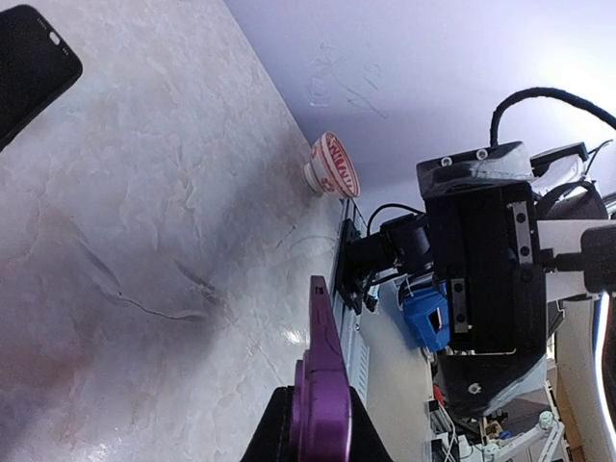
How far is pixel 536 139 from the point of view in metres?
0.594

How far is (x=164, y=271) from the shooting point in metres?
0.210

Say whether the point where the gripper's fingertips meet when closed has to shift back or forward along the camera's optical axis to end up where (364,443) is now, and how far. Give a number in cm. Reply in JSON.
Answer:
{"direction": "back", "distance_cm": 3.3}

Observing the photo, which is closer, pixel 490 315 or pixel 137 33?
pixel 490 315

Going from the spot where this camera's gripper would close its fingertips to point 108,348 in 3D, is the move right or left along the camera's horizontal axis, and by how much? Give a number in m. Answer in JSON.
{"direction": "left", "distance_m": 0.108}

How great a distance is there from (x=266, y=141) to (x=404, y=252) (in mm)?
254

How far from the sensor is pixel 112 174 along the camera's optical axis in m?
0.195

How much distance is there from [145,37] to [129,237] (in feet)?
0.698

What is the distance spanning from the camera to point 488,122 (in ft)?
1.978

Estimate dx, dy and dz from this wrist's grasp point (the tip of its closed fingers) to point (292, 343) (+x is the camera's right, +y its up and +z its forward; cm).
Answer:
(-1.8, -5.7, 22.4)

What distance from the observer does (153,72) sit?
266 millimetres

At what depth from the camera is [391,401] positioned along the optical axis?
50.6cm

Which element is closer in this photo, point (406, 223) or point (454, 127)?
point (406, 223)

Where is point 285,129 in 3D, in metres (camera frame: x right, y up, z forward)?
(-0.038, 0.164, 0.528)

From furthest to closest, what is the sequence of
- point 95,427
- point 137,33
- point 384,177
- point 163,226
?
point 384,177 → point 137,33 → point 163,226 → point 95,427

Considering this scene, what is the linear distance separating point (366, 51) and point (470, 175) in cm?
52.4

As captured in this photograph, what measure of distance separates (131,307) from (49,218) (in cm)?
6.9

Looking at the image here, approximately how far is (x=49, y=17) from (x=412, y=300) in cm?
84.7

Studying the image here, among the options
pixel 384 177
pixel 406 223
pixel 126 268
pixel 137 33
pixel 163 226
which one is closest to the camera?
pixel 126 268

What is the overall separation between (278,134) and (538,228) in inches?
15.52

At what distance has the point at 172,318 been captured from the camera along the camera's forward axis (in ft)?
0.665

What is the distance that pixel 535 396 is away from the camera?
276.1 centimetres

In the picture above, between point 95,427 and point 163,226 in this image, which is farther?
point 163,226

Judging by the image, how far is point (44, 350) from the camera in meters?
0.119

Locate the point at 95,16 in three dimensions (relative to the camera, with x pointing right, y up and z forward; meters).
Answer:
(-0.182, 0.183, 0.209)

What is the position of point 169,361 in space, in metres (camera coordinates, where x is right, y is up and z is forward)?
(-0.085, -0.079, 0.186)

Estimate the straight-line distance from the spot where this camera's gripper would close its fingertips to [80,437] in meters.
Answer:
0.121
